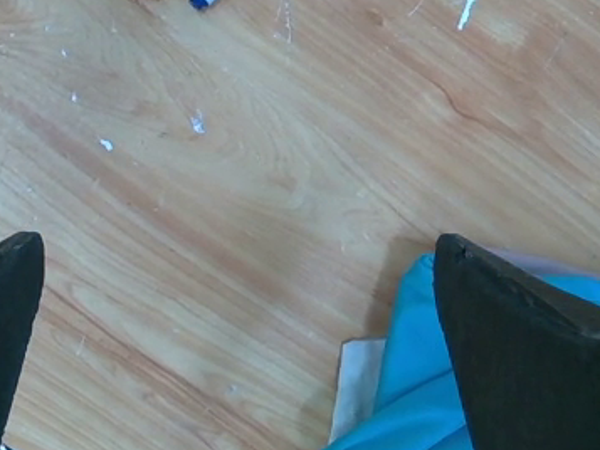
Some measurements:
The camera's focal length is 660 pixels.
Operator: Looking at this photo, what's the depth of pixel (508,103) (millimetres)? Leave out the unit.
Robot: 324
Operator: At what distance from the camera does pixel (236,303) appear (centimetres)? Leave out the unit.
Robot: 30.7
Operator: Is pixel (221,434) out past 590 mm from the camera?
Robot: No.
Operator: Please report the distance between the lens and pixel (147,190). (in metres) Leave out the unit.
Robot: 0.298
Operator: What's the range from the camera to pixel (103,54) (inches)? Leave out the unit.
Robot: 11.4
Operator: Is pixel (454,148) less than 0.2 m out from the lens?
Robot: No.
